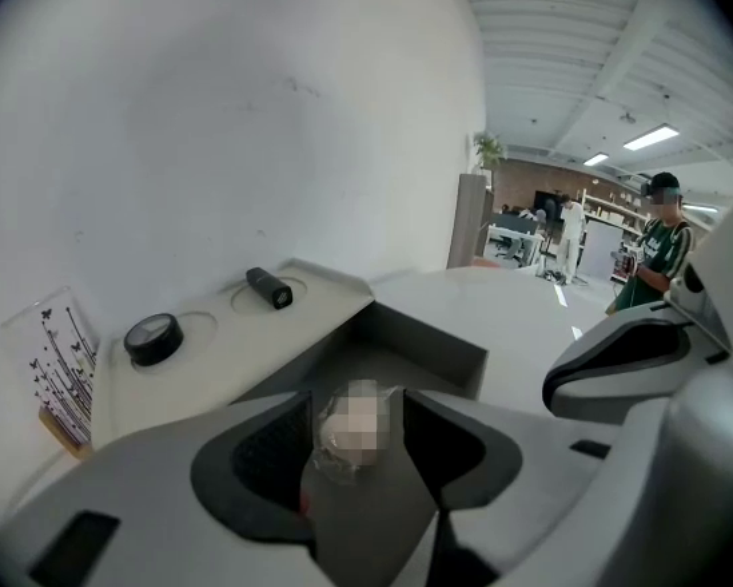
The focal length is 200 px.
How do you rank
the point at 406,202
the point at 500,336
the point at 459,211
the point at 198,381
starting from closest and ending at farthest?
the point at 198,381, the point at 500,336, the point at 406,202, the point at 459,211

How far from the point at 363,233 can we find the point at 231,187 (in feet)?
0.837

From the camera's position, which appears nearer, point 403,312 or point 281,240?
point 403,312

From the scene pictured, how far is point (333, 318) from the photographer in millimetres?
170

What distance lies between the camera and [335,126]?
0.825 ft

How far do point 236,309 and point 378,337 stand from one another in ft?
0.491

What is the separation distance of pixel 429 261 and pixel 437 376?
66.8cm

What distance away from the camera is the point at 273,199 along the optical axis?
219 millimetres

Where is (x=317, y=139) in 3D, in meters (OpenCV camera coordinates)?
(-0.067, -0.214, 0.237)

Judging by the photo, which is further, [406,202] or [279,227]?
[406,202]

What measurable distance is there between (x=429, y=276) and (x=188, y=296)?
0.434 metres

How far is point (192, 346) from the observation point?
12.6 centimetres

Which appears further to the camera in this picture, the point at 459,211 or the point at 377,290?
the point at 459,211

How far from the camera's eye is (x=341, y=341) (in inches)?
8.43

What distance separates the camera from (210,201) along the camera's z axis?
0.162m

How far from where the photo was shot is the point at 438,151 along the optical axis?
590 mm

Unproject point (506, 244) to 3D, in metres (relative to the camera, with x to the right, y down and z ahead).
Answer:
(3.006, -1.058, 3.807)

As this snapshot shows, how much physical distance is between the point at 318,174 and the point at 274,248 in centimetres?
12.4

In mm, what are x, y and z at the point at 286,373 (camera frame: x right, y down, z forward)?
(-65, 66, 152)

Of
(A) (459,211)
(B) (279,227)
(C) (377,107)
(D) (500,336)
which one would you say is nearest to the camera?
(B) (279,227)

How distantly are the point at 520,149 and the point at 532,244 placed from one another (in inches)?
104.03

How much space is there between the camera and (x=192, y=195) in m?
0.146

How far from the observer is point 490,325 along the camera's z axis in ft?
0.932
